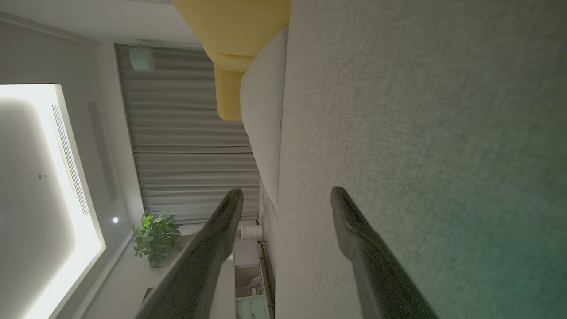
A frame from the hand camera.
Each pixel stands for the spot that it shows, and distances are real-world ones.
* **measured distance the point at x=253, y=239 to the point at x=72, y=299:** 218.7 cm.
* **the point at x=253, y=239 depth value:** 326.8 cm.
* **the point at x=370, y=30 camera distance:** 13.6 cm.
